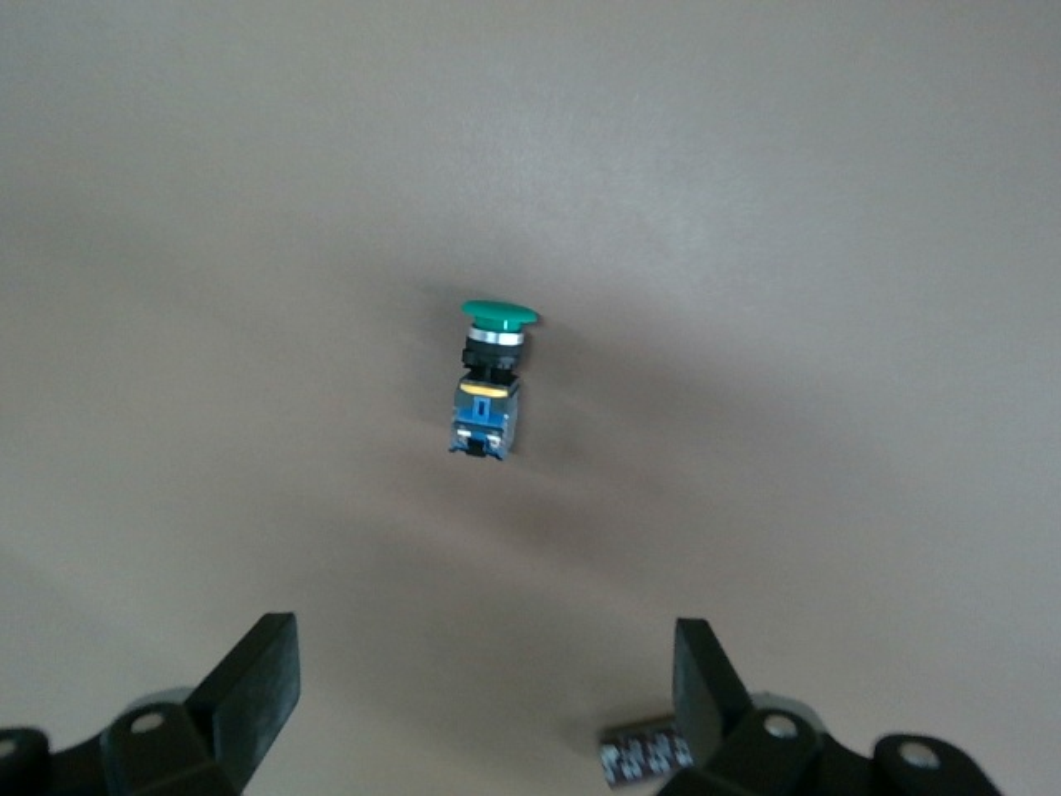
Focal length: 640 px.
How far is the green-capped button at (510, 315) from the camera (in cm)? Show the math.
Actual span ~ 3.5 cm
Edges: (471, 315), (537, 315)
Span in pixels = 537 - 471 = 66 px
Depth = focal length * actual span / span in pixels = 640 * 3.5 / 66 = 33.9 cm
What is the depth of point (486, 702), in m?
0.401
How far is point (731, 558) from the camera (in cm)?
36.2
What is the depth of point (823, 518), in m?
0.351
